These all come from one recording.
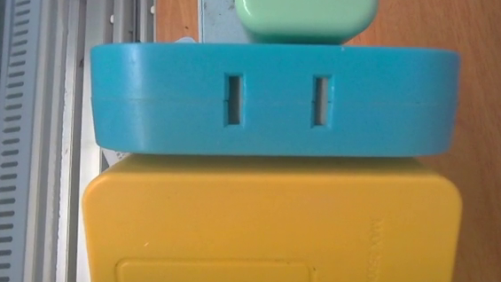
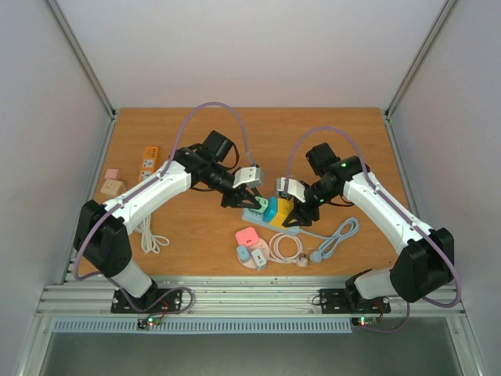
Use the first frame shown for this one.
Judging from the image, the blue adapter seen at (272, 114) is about 6cm long.
